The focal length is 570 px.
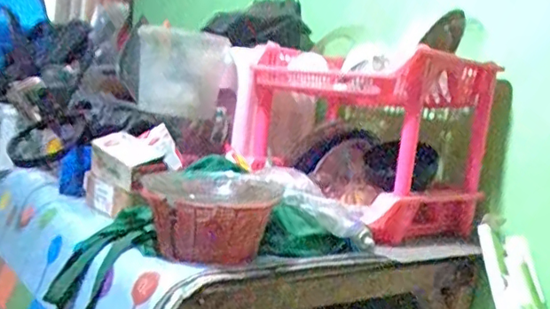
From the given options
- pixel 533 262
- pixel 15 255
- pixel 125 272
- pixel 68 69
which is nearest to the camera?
pixel 125 272

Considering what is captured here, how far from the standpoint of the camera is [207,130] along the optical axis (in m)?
1.30

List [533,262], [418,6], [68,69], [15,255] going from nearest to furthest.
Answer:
[533,262], [15,255], [418,6], [68,69]

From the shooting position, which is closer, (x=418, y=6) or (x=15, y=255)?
(x=15, y=255)

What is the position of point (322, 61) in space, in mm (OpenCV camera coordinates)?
(99, -194, 1191)

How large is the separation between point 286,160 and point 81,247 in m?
0.52

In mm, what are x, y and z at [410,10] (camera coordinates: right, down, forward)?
(381, -406, 1601)

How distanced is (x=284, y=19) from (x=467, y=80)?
0.46 metres

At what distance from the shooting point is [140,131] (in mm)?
1233

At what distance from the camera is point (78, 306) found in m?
0.84

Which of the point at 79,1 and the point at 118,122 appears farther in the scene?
the point at 79,1

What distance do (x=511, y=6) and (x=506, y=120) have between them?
61.5 cm

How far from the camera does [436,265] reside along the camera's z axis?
41.31 inches

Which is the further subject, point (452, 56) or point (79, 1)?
point (79, 1)

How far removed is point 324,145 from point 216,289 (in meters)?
0.57

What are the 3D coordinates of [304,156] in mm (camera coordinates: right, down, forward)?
(66, 5, 1262)

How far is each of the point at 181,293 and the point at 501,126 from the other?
0.72 m

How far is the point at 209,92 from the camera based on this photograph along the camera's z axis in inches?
50.02

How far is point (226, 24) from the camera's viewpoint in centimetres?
129.0

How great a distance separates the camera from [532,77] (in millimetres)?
1065

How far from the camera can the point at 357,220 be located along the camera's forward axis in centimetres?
92.0

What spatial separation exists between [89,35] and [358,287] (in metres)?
1.45

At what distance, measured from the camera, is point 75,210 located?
112.6 centimetres
